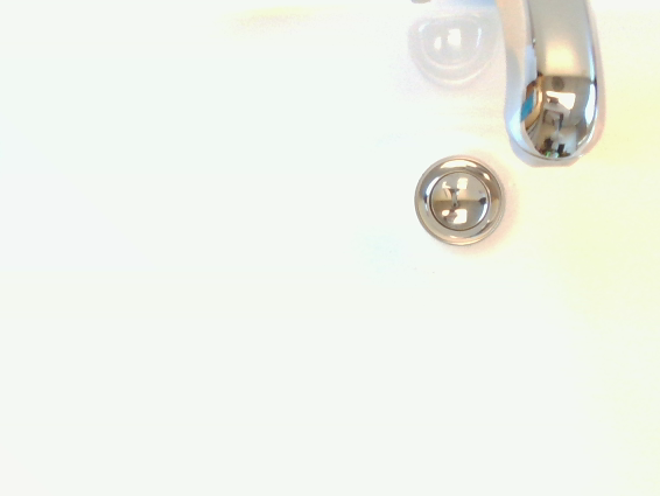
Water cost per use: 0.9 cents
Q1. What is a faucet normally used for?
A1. Dispensing water

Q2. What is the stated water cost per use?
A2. The stated water cost per use is 0.9 cents.

Q3. What is the depth value of the surface at <241, 109>, in metres?
A3. 0.403 m from the camera.

Q4. For this image, determine the depth of the surface at <47, 469>. Measure in metres.
A4. About 0.395 m from the camera.

Q5. Can you tell how far the surface at <222, 144> is from the camera, in metres?
A5. That's 0.403 m.

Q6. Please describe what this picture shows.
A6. The picture shows a brightly lit white sink from above, with a shiny metal faucet and a round metal drain stopper near the top right.

Q7. What is the distance between the camera and the point at <460, 200>, in metres?
A7. It's roughly 0.393 m from the lens.

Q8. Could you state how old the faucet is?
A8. The age of the faucet cannot be determined from the photo.

